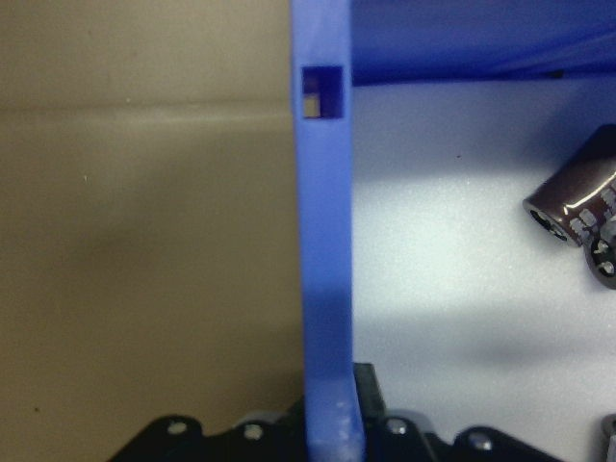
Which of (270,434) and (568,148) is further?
(568,148)

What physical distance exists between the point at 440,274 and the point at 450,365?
5.1cm

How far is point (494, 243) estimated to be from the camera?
9.06 inches

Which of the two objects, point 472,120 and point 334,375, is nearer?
point 334,375

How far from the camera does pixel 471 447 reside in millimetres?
105

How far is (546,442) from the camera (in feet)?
0.81

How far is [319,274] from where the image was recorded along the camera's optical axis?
0.10 m

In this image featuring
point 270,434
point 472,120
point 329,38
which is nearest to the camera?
point 329,38

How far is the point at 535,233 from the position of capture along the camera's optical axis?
229mm

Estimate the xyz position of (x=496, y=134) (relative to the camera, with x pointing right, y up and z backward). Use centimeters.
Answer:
(9.2, 4.8, -22.3)

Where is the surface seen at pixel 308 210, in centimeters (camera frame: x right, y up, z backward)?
(-0.1, 0.4, -9.2)

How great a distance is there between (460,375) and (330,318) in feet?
0.56

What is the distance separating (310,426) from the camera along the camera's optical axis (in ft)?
0.34

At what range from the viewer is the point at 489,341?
23.8 centimetres

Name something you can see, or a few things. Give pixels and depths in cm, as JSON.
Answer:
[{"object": "blue wall", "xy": [325, 242], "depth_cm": 9.4}]

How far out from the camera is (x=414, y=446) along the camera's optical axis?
10.6cm

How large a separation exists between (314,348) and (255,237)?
142 millimetres

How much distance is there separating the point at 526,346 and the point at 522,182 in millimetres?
88
